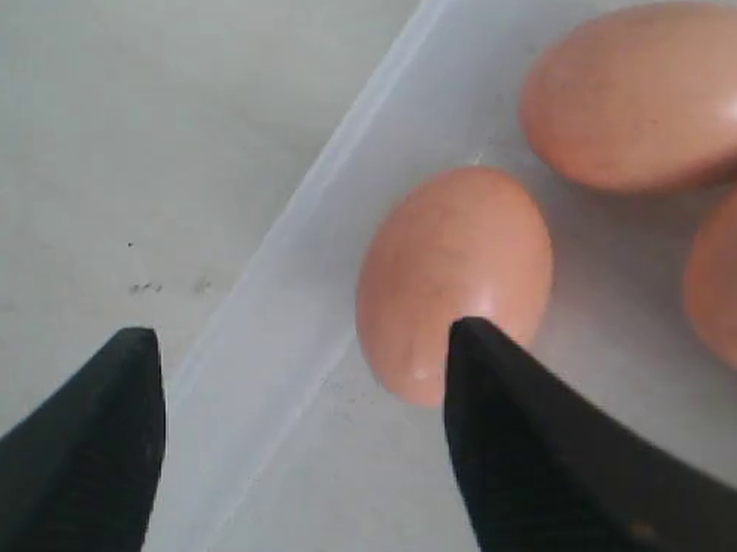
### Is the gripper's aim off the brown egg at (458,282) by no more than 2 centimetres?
nope

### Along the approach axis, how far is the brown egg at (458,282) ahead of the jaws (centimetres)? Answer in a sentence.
In the gripper's forward direction, the gap from the tips to the brown egg at (458,282) measures 3.8 centimetres.

